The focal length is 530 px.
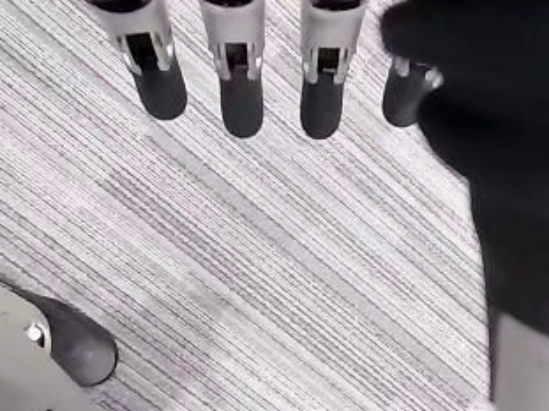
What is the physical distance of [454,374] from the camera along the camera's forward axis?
2.042 feet

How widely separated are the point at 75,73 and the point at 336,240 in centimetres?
33.2

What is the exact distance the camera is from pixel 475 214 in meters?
0.07

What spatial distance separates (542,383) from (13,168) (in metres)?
0.57

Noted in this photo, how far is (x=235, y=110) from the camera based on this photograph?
0.20 meters

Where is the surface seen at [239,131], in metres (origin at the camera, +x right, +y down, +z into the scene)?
(-0.013, -0.028, 0.215)

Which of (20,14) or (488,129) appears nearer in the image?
(488,129)

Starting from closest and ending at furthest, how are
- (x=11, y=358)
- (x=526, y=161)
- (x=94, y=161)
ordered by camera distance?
1. (x=526, y=161)
2. (x=11, y=358)
3. (x=94, y=161)

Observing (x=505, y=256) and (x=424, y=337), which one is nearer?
(x=505, y=256)

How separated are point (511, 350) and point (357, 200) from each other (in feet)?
1.88

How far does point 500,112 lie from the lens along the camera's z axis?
59 mm

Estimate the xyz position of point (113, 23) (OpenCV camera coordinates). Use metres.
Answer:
(-0.040, -0.046, 0.146)

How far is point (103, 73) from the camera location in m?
0.59

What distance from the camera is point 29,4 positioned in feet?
1.93

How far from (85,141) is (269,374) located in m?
0.31

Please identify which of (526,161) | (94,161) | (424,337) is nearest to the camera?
(526,161)

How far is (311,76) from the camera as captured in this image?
179 mm

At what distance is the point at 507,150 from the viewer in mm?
59

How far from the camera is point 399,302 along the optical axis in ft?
2.05

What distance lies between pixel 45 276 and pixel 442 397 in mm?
462

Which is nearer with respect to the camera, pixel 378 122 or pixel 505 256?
pixel 505 256

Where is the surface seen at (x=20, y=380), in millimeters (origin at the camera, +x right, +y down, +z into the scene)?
(-93, 65, 199)

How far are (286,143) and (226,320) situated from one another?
21.5cm
